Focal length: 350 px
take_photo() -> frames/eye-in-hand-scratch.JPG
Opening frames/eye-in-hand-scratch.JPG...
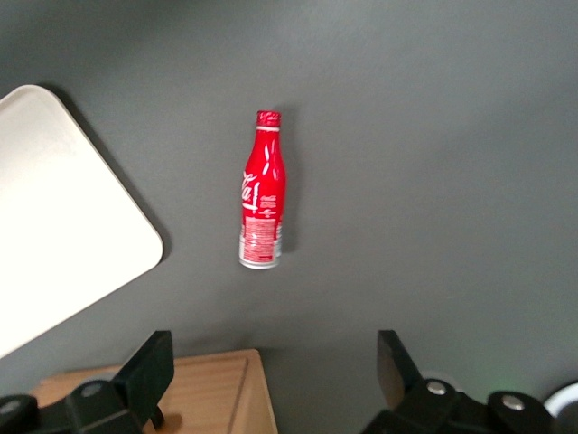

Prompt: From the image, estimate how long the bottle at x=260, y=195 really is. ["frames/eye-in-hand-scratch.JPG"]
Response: approximately 18.6 cm

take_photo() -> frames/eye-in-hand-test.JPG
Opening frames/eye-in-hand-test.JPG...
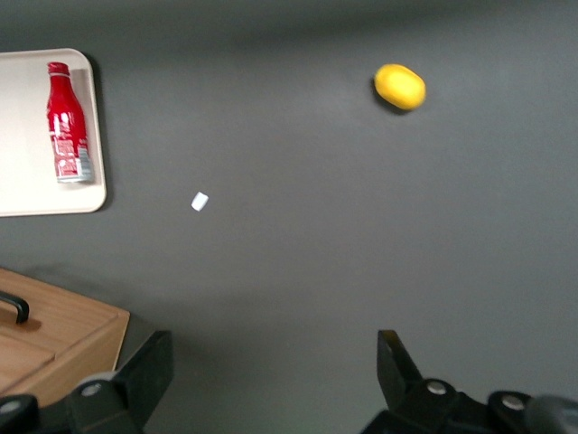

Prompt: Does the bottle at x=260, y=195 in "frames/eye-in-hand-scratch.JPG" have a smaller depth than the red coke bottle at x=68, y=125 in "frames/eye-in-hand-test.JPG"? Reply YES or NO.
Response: YES

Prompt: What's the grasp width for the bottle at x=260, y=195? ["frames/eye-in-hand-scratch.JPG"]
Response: approximately 5.2 cm

